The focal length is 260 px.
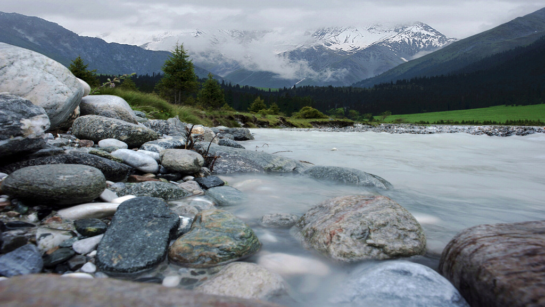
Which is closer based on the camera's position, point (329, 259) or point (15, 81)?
point (329, 259)

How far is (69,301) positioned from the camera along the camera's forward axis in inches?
30.0

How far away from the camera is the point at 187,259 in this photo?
2014 mm

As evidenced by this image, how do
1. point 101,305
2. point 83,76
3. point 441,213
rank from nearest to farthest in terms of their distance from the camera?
point 101,305 < point 441,213 < point 83,76

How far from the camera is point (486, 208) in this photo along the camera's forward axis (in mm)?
3752

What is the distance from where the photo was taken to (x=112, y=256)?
1.89 meters

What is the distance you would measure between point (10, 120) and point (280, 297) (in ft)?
10.1

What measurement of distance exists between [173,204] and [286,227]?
141 cm

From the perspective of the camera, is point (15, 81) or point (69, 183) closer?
point (69, 183)

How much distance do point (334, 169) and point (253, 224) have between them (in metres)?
2.61

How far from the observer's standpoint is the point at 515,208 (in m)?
3.81

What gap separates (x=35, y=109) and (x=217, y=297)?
327 centimetres

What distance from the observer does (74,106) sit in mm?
4754

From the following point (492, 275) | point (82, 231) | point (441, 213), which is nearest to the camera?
point (492, 275)

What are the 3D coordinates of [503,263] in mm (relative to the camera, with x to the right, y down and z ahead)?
(1336, 637, 1521)

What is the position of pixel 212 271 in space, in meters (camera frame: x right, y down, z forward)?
(-0.46, 0.89, 1.99)

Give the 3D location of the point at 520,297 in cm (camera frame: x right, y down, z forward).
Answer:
(125, 72, 132)

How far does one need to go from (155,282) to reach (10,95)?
2.63 metres

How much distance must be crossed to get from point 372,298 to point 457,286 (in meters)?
0.59

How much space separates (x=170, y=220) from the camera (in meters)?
2.38

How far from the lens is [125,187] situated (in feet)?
10.4

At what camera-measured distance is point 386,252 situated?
7.26ft
